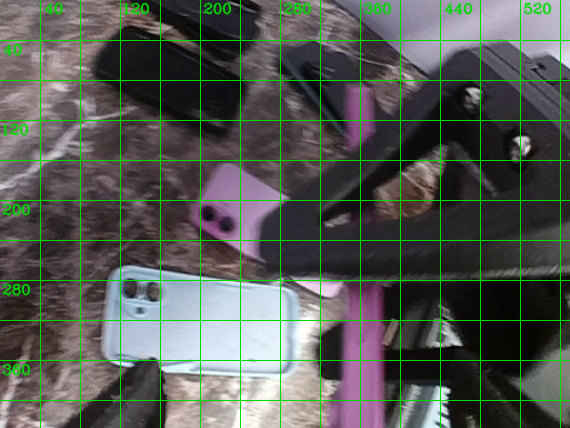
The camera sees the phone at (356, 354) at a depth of ten centimetres.
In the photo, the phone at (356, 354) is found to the right of the gripper.
